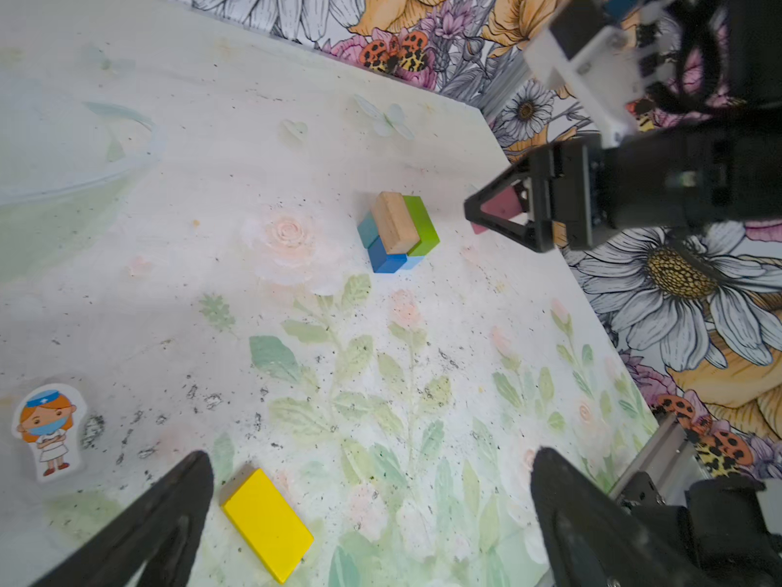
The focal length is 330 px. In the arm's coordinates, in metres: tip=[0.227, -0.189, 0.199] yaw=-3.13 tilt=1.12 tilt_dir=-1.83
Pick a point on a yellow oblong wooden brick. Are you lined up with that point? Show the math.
Yellow oblong wooden brick: at (267, 524)
Where the gripper would land if it went straight down: (243, 500)
Offset right in the picture ≈ 0.019 m
Offset up in the picture ≈ -0.013 m
Picture right, in the arm's axes = (cos(yaw), sin(yaw)) = (cos(-3.13), sin(-3.13)) = (-1.000, -0.012)
Picture up, in the arm's axes = (-sin(yaw), cos(yaw)) = (0.012, -1.000)
Move = offset right × picture right + offset up × picture up = 0.019 × (-1.000, -0.012) + (-0.013) × (0.012, -1.000) = (-0.019, 0.013) m
Target = tip + move = (0.227, -0.189) + (-0.019, 0.013) = (0.208, -0.176) m
Distance to move = √((-0.019)² + 0.013²) = 0.023 m
Lined up (within 0.02 m)? 0.023 ≥ 0.02, so no
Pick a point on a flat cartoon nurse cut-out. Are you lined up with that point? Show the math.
Flat cartoon nurse cut-out: at (47, 431)
Where the gripper would land if it went straight down: (243, 500)
Offset right in the picture ≈ -0.114 m
Offset up in the picture ≈ 0.029 m
Picture right, in the arm's axes = (cos(yaw), sin(yaw)) = (cos(-3.13), sin(-3.13)) = (-1.000, -0.012)
Picture up, in the arm's axes = (-sin(yaw), cos(yaw)) = (0.012, -1.000)
Move = offset right × picture right + offset up × picture up = -0.114 × (-1.000, -0.012) + 0.029 × (0.012, -1.000) = (0.114, -0.028) m
Target = tip + move = (0.227, -0.189) + (0.114, -0.028) = (0.341, -0.217) m
Distance to move = √(0.114² + (-0.028)²) = 0.117 m
Lined up (within 0.02 m)? 0.117 ≥ 0.02, so no
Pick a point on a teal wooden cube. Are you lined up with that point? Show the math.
Teal wooden cube: at (366, 229)
Where the gripper would land if it went straight down: (243, 500)
Offset right in the picture ≈ 0.088 m
Offset up in the picture ≈ 0.257 m
Picture right, in the arm's axes = (cos(yaw), sin(yaw)) = (cos(-3.13), sin(-3.13)) = (-1.000, -0.012)
Picture up, in the arm's axes = (-sin(yaw), cos(yaw)) = (0.012, -1.000)
Move = offset right × picture right + offset up × picture up = 0.088 × (-1.000, -0.012) + 0.257 × (0.012, -1.000) = (-0.085, -0.258) m
Target = tip + move = (0.227, -0.189) + (-0.085, -0.258) = (0.142, -0.447) m
Distance to move = √((-0.085)² + (-0.258)²) = 0.272 m
Lined up (within 0.02 m)? 0.272 ≥ 0.02, so no
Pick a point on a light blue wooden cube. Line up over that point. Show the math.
Light blue wooden cube: at (411, 262)
Where the gripper would land if it went straight down: (243, 500)
Offset right in the picture ≈ 0.148 m
Offset up in the picture ≈ 0.229 m
Picture right, in the arm's axes = (cos(yaw), sin(yaw)) = (cos(-3.13), sin(-3.13)) = (-1.000, -0.012)
Picture up, in the arm's axes = (-sin(yaw), cos(yaw)) = (0.012, -1.000)
Move = offset right × picture right + offset up × picture up = 0.148 × (-1.000, -0.012) + 0.229 × (0.012, -1.000) = (-0.145, -0.231) m
Target = tip + move = (0.227, -0.189) + (-0.145, -0.231) = (0.082, -0.420) m
Distance to move = √((-0.145)² + (-0.231)²) = 0.273 m
Lined up before the move (within 0.02 m)? 0.273 ≥ 0.02, so no
